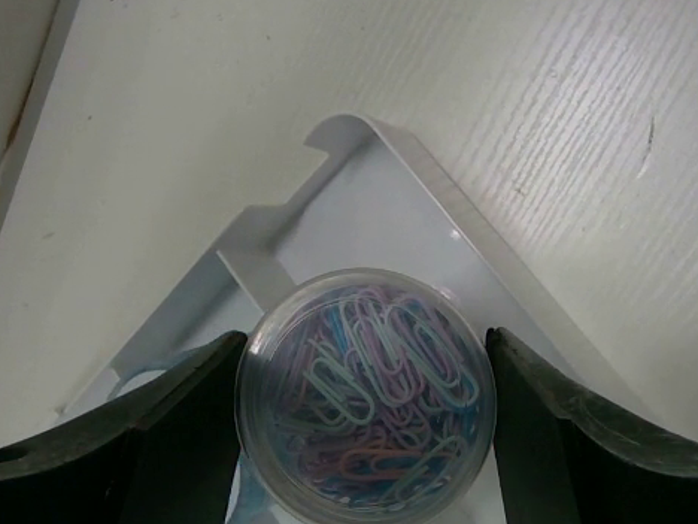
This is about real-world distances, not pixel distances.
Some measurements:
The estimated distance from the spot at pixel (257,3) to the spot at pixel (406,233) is 12.6cm.
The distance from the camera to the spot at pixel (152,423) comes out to 8.9cm.
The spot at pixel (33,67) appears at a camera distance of 34.8cm.
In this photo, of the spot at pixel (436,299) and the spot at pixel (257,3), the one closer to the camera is the spot at pixel (436,299).
